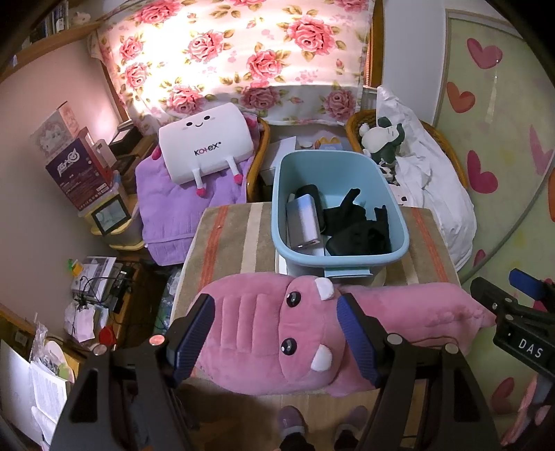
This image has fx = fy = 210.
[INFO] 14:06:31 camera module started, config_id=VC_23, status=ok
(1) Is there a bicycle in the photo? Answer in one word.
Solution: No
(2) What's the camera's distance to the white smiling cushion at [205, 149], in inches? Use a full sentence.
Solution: Seen from the camera, the white smiling cushion at [205, 149] lies at a depth of 29.6 inches.
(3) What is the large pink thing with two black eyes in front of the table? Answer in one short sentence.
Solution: It is a large pink plush toy.
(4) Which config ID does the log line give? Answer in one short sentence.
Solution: The config ID is VC_23.
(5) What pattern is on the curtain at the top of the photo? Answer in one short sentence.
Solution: The curtain has a pattern of pink roses with leaves.
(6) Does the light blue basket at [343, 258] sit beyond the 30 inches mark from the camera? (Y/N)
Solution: N.
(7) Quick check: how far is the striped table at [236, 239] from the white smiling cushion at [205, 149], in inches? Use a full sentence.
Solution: The real-world distance between the striped table at [236, 239] and the white smiling cushion at [205, 149] is approximately 17.2 inches.
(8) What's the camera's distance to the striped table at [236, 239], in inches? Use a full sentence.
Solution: Measured from the camera, the striped table at [236, 239] is 22.1 inches away.
